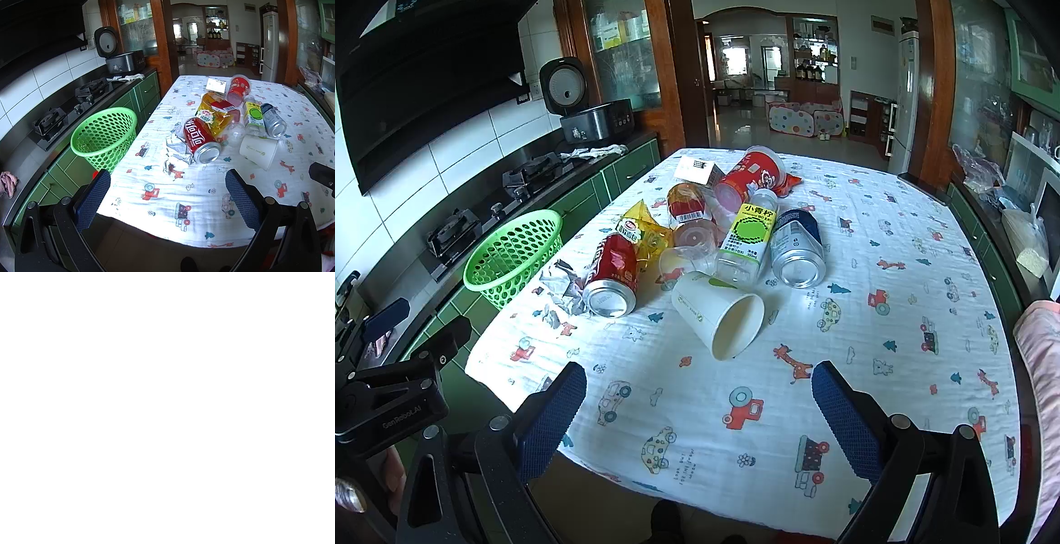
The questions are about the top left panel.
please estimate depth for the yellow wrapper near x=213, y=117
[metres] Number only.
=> 0.336
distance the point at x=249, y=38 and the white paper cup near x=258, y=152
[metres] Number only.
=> 4.603
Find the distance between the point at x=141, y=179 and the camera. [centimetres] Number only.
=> 30.7
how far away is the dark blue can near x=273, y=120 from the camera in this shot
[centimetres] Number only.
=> 30.8
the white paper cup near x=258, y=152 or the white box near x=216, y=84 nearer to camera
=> white paper cup
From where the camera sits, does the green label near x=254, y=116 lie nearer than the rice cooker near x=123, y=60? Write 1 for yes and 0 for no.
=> 1
